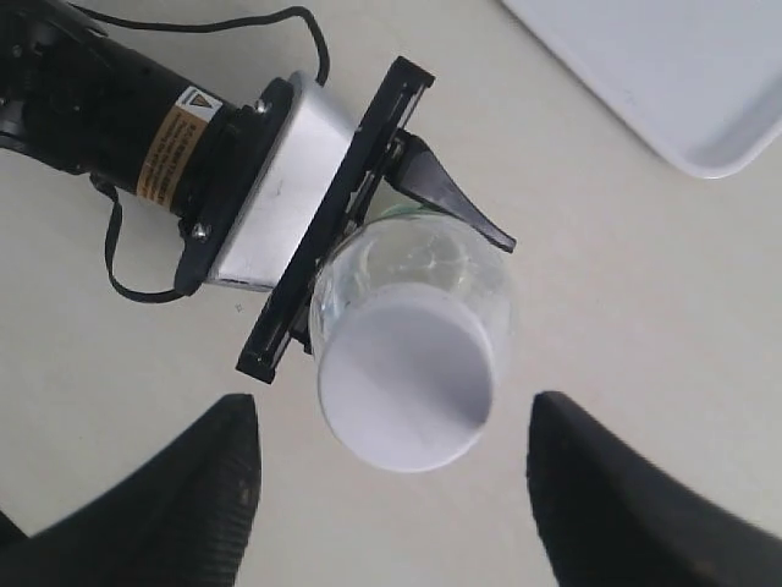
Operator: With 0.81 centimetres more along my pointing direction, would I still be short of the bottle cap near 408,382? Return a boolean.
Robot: True
